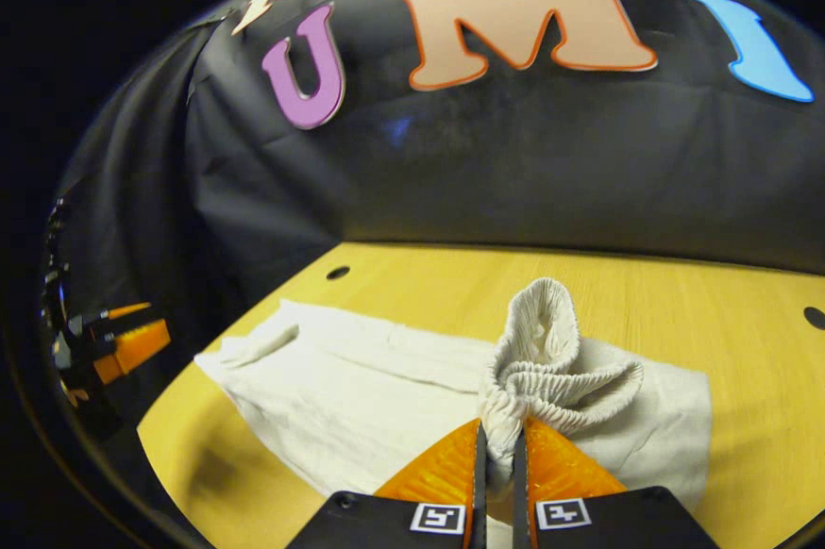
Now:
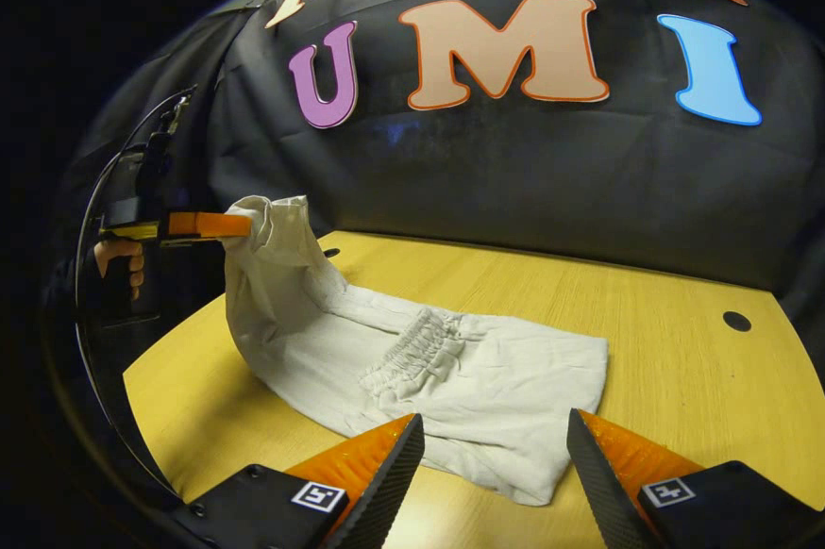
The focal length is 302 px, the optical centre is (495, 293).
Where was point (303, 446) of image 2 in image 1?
hidden
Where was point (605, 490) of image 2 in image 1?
on the gripper
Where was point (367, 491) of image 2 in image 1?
on the gripper
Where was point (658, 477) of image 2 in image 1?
on the gripper
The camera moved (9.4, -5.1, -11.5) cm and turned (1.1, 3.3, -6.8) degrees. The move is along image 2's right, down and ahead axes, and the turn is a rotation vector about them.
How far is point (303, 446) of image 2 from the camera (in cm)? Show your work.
In image 1: hidden, so can't triangulate
Depth by eye ~ 23.3 cm
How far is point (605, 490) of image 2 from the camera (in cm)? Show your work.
In image 1: it moves with the camera, so can't triangulate
Depth by eye ~ 8.2 cm
